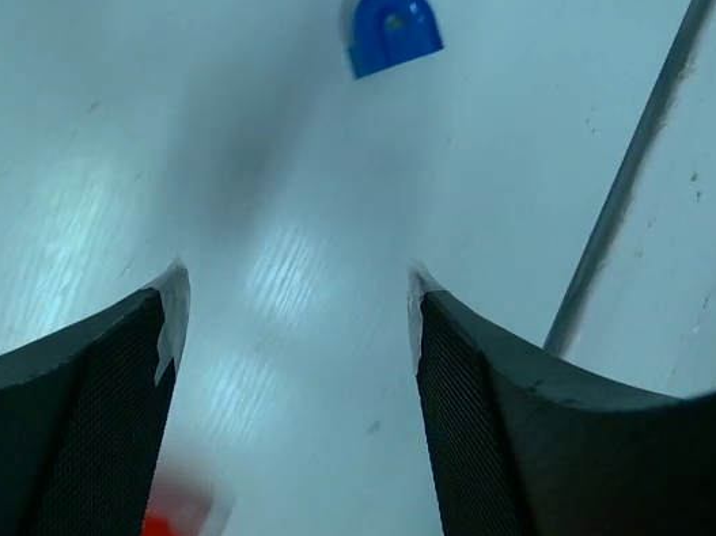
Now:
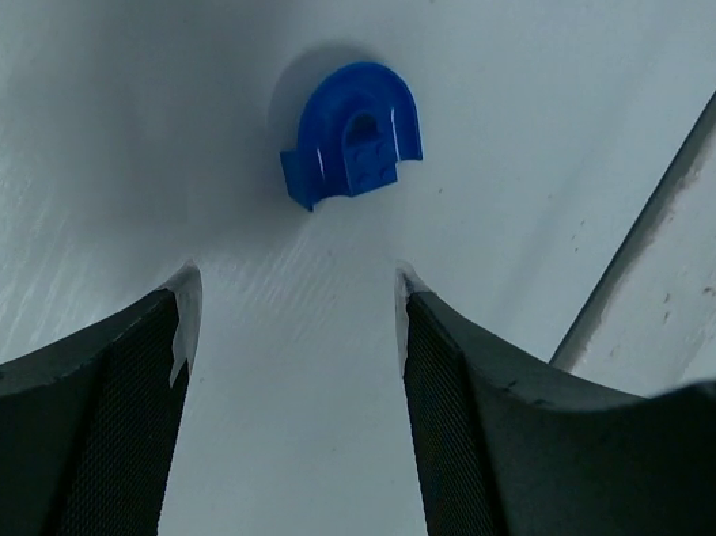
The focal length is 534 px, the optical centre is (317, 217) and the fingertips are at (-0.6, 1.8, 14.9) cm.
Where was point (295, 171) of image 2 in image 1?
[355, 55]
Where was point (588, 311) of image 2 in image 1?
[618, 187]
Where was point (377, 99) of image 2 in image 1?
[401, 7]
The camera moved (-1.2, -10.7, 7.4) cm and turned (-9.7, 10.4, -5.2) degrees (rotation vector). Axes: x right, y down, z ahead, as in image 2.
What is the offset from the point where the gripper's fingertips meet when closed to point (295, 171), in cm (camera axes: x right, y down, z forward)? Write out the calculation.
In image 1: (355, 55)
Lens distortion: small
Corrected for the turn = (355, 55) rotated by (9.7, -10.4, 5.2) degrees = (277, -50)
Parallax in y = -50 - 171 = -221 px
Pixels from centre = -50 - 217 = -267 px
Depth = (focal length · move down - pixels from centre · move ahead) / parallax = (534 · (-10.7) - (-267) · 7.4) / (-221) = (-5713.8 - (-1975.8)) / (-221) = -3738 / (-221) = 16.9 cm
Right of the camera = (x - centre x) · depth / focal length = (295 - 317) · 16.9 / 534 = -0.7 cm
Down from the camera = (y - centre y) · depth / focal length = (171 - 217) · 16.9 / 534 = -1.5 cm
Offset = (right, down, depth) - fingertips = (-0.7, -1.5, 16.9) - (-0.6, 1.8, 14.9) = (-0.1, -3.3, 2.0) cm
Between the fingers? no
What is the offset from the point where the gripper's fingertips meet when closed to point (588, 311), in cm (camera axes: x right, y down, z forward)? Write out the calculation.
In image 1: (618, 187)
Lens distortion: small
Corrected for the turn = (618, 187) rotated by (9.7, -10.4, 5.2) degrees = (511, 122)
Parallax in y = 122 - 311 = -189 px
Pixels from centre = 122 - 217 = -95 px
Depth = (focal length · move down - pixels from centre · move ahead) / parallax = (534 · (-10.7) - (-95) · 7.4) / (-189) = (-5713.8 - (-703)) / (-189) = -5010.8 / (-189) = 26.5 cm
Right of the camera ≈ 13.6 cm
Down from the camera ≈ 4.7 cm
Offset = (right, down, depth) - fingertips = (13.6, 4.7, 26.5) - (-0.6, 1.8, 14.9) = (14.2, 2.9, 11.6) cm
Between the fingers? no
